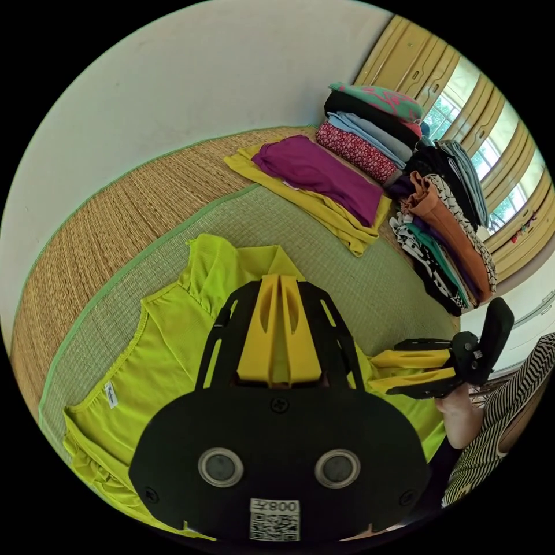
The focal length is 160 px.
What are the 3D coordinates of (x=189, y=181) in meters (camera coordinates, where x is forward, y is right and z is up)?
(0.262, -0.183, 0.206)

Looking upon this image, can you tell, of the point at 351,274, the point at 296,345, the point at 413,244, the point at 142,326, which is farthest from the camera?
the point at 413,244

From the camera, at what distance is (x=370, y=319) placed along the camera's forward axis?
0.235 meters

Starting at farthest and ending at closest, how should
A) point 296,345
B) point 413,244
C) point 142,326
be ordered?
point 413,244
point 142,326
point 296,345

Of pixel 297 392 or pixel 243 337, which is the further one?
pixel 243 337

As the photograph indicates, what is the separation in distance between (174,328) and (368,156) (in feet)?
2.367

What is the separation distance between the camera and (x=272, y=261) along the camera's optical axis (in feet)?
0.717

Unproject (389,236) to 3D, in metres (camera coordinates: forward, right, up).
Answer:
(0.355, 0.284, 0.121)

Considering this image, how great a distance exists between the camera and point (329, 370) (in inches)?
2.44

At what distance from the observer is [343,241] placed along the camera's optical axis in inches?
11.03

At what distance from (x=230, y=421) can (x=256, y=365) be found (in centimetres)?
2.7

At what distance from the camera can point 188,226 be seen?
21.9 cm

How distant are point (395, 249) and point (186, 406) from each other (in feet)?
1.503

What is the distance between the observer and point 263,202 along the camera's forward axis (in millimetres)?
274

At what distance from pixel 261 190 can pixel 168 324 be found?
0.277m

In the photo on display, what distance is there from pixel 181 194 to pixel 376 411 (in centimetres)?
36.4

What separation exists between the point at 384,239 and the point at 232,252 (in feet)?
1.179

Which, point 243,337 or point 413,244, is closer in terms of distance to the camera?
point 243,337

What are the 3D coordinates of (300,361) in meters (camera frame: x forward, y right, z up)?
(0.067, 0.009, -0.034)

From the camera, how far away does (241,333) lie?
79mm

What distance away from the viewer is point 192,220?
0.734 ft

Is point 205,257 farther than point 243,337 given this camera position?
Yes

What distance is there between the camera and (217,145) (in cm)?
34.0
